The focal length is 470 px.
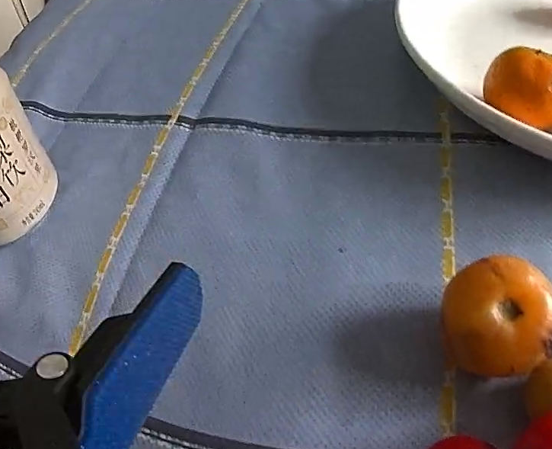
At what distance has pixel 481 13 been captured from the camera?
0.945 ft

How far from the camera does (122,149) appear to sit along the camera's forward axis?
26.4cm

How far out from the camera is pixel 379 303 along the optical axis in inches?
7.30

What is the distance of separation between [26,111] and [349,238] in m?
0.248

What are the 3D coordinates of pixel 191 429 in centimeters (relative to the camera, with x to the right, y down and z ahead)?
(-3.6, 7.9, 16.7)

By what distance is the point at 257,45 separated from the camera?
0.309m

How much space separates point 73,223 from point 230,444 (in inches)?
5.50

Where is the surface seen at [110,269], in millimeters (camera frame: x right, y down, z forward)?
(-80, 24, 216)

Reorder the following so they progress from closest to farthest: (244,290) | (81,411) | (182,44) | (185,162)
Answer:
1. (81,411)
2. (244,290)
3. (185,162)
4. (182,44)

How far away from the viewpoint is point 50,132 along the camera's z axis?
28.4 centimetres

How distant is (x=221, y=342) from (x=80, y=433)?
0.117 metres

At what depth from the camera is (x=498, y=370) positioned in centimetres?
14.1

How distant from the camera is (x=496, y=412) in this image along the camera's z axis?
149 mm

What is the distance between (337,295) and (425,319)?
0.037 meters

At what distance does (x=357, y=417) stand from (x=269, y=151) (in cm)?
14.2

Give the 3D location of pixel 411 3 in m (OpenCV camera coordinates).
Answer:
(0.081, -0.137, 0.260)

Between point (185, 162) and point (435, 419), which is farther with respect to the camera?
point (185, 162)

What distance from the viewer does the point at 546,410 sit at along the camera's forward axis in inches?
5.06

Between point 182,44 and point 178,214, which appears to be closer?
point 178,214

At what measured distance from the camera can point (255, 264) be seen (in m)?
0.206

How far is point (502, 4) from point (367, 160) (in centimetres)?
19.0

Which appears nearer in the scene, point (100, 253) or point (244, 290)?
point (244, 290)

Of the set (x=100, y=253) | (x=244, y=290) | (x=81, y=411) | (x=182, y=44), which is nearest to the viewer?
(x=81, y=411)
